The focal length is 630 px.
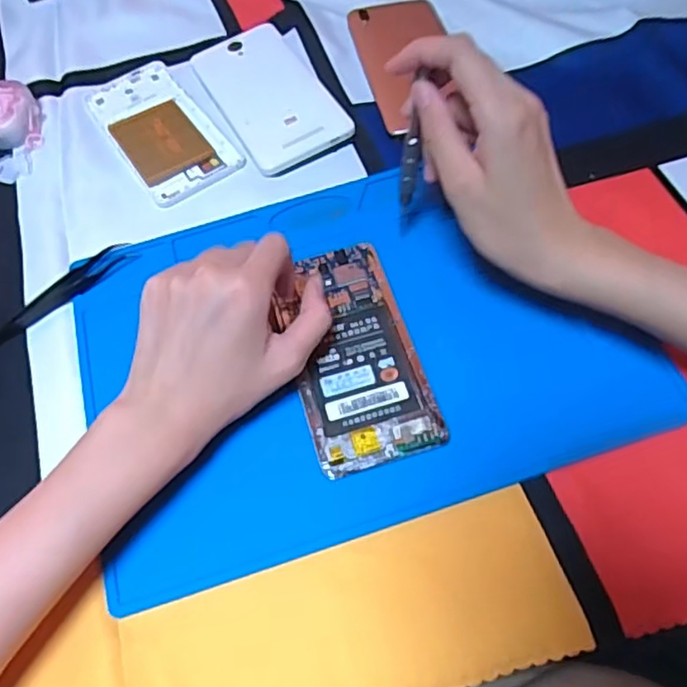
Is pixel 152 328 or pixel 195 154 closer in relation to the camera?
pixel 152 328

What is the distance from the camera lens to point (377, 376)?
0.36 metres

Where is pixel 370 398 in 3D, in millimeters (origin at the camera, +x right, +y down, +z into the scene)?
(15, 31, 351)

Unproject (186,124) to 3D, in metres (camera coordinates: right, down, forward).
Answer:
(-0.119, -0.165, 0.476)

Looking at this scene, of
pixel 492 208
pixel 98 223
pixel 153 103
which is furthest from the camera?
pixel 153 103

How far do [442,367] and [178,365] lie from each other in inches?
5.80

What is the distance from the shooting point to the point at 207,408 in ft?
1.03

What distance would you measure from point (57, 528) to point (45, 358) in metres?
0.14

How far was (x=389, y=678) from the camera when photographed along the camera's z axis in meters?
0.29

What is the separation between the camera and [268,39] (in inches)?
20.05

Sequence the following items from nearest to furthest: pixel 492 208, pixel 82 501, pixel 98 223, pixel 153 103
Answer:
pixel 82 501, pixel 492 208, pixel 98 223, pixel 153 103

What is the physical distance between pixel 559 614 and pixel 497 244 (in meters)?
0.18

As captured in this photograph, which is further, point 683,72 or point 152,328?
point 683,72

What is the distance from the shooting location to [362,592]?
305 millimetres

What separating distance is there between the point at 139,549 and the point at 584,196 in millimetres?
349

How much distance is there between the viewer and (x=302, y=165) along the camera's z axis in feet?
1.47

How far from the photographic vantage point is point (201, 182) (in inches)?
17.56

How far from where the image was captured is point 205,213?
0.44 meters

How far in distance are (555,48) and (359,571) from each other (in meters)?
0.41

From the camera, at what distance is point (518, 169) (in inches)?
12.02

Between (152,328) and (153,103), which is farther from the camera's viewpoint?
(153,103)

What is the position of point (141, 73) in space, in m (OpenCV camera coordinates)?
(-0.163, -0.218, 0.509)

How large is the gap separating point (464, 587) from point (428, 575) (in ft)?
0.06
